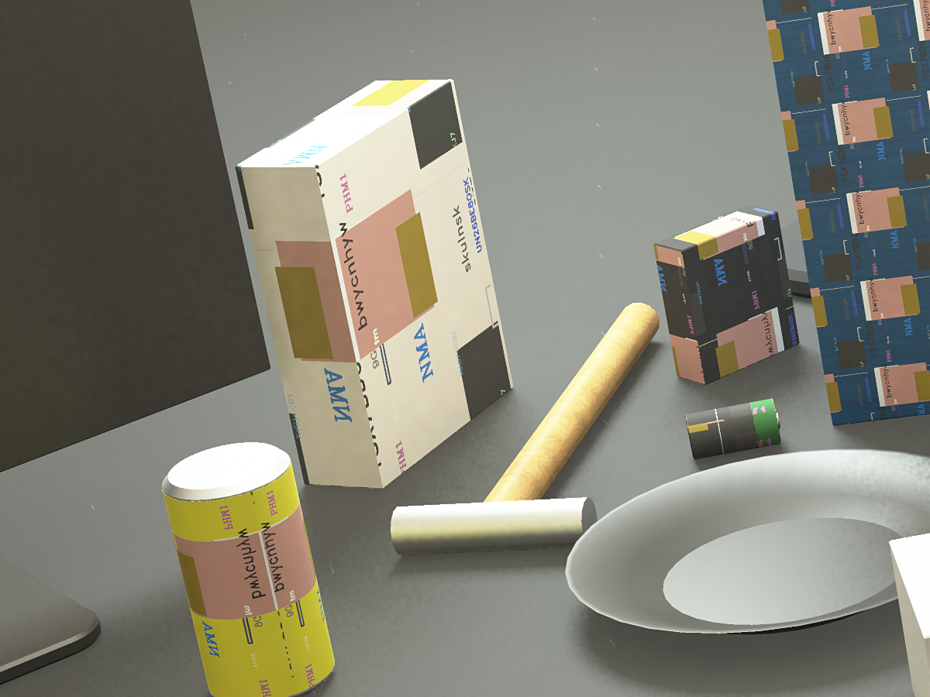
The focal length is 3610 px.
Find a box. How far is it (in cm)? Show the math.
Location: (376, 281)
Edges: (339, 103), (417, 461)
Apparent size = sqrt((417 - 339)^2 + (461 - 103)^2) = 366 px
Actual size: about 21.5 cm
Depth = focal length * actual size / apparent size = 3610 * 21.5 / 366 = 212.1 cm
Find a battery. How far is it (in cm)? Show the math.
Location: (733, 429)
Edges: (689, 437), (778, 420)
Apparent size = sqrt((778 - 689)^2 + (437 - 420)^2) = 91 px
Actual size: about 5.1 cm
Depth = focal length * actual size / apparent size = 3610 * 5.1 / 91 = 202.3 cm
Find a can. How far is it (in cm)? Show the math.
Location: (249, 571)
Edges: (185, 588), (311, 560)
Apparent size = sqrt((311 - 185)^2 + (588 - 560)^2) = 129 px
Actual size: about 6.5 cm
Depth = focal length * actual size / apparent size = 3610 * 6.5 / 129 = 181.9 cm
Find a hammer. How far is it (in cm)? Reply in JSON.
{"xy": [535, 465], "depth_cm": 200.7}
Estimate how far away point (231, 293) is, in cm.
203.5
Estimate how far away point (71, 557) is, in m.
2.07
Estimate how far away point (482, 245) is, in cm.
216.2
